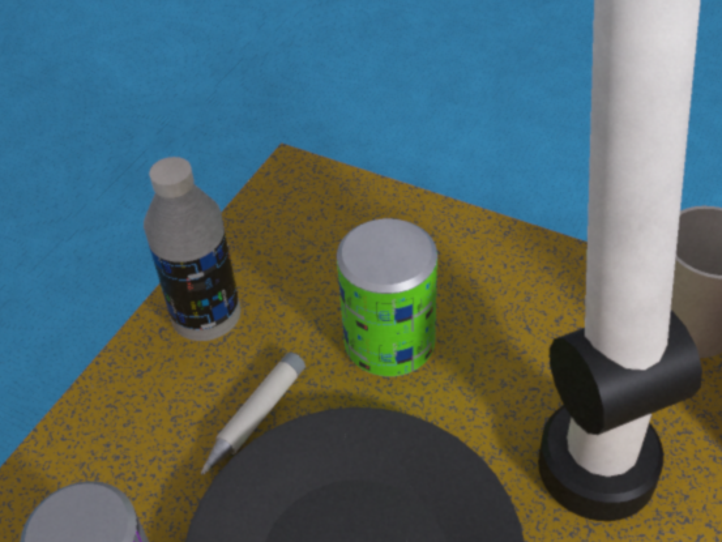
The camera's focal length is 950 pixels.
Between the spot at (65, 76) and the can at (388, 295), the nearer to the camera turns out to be the can at (388, 295).
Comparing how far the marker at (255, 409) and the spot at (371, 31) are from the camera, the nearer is the marker at (255, 409).
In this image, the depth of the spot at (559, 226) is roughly 1733 millimetres.
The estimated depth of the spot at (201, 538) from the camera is 651 millimetres.
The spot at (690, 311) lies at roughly 721 millimetres from the camera.
